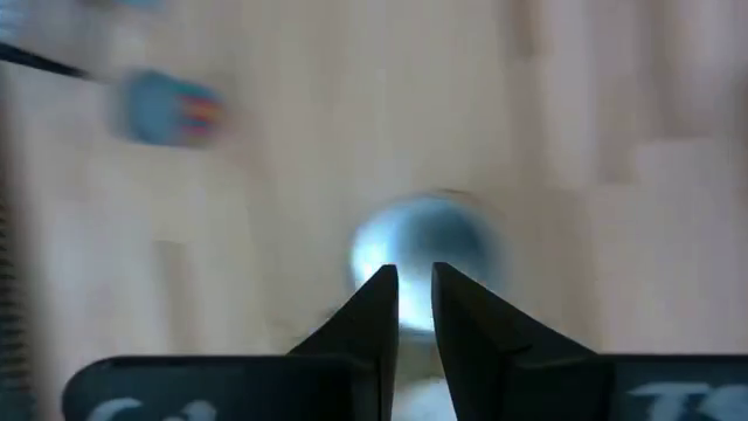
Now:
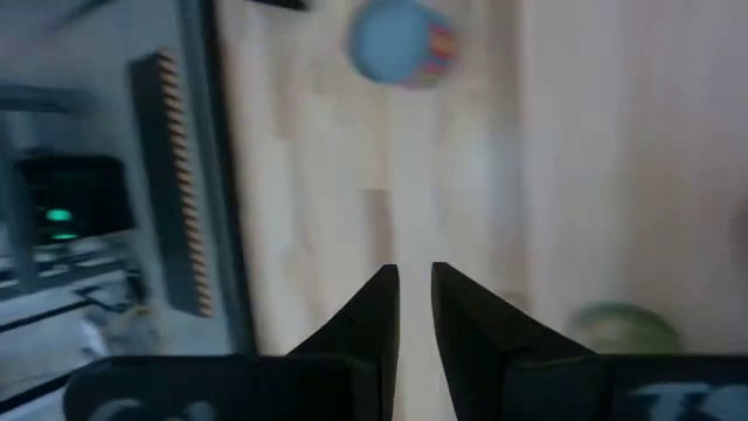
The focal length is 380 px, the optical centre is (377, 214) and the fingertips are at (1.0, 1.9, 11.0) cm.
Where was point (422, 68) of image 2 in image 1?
[184, 129]
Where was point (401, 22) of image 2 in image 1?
[163, 92]
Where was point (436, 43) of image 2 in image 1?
[192, 110]
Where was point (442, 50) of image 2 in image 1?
[201, 115]
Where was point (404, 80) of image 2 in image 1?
[168, 140]
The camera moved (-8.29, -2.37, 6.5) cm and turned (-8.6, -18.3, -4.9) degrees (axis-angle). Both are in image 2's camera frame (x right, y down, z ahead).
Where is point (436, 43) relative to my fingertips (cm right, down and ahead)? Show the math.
Same point in image 1: (192, 110)
Lens distortion: small
Without the rotation = (192, 110) rotated by (8.6, 18.3, 4.9) degrees = (331, 48)
Shift in x = 331 - 436 = -105 px
Pixels from centre = 331 - 377 = -46 px
Depth = (focal length × move right - pixels from centre × move ahead) / shift = (380 × (-8.29) - (-46) × 6.5) / (-105) = (-3150.2 - (-299)) / (-105) = -2851.2 / (-105) = 27.2 cm
Right of the camera = (x - centre x) × depth / focal length = (436 - 377) × 27.2 / 380 = 4.2 cm
Down from the camera = (y - centre y) × depth / focal length = (43 - 214) × 27.2 / 380 = -12.2 cm
Offset = (right, down, depth) - fingertips = (4.2, -12.2, 27.2) - (1.0, 1.9, 11.0) = (3.2, -14.1, 16.2) cm
Between the fingers? no
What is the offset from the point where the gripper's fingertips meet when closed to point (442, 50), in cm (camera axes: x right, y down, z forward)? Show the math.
Same point in image 1: (201, 115)
Lens distortion: small
Without the rotation = (201, 115) rotated by (8.6, 18.3, 4.9) degrees = (339, 53)
Shift in x = 339 - 442 = -103 px
Pixels from centre = 339 - 377 = -38 px
Depth = (focal length × move right - pixels from centre × move ahead) / shift = (380 × (-8.29) - (-38) × 6.5) / (-103) = (-3150.2 - (-247)) / (-103) = -2903.2 / (-103) = 28.2 cm
Right of the camera = (x - centre x) × depth / focal length = (442 - 377) × 28.2 / 380 = 4.8 cm
Down from the camera = (y - centre y) × depth / focal length = (50 - 214) × 28.2 / 380 = -12.2 cm
Offset = (right, down, depth) - fingertips = (4.8, -12.2, 28.2) - (1.0, 1.9, 11.0) = (3.8, -14.1, 17.2) cm
Between the fingers? no
